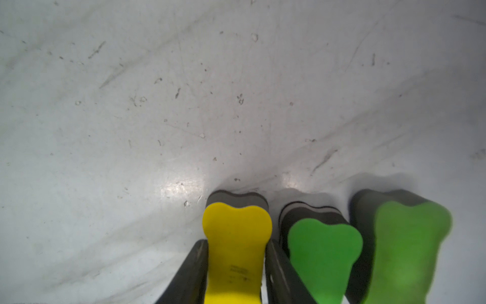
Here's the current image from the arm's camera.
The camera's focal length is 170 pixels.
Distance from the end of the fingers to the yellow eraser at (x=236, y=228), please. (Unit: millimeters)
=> 17 mm.
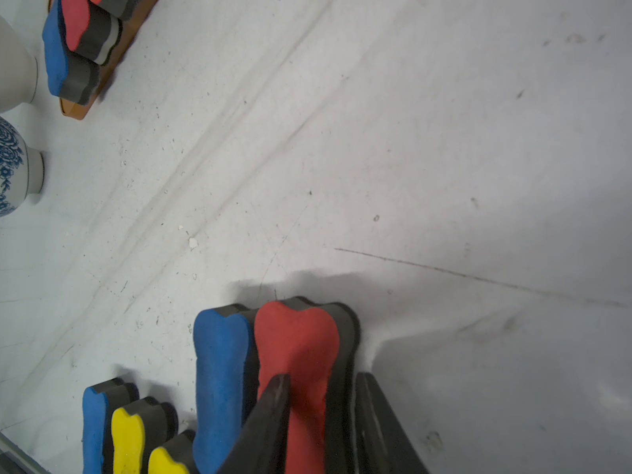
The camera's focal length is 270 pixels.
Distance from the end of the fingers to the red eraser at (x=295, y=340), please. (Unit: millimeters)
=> 19 mm.
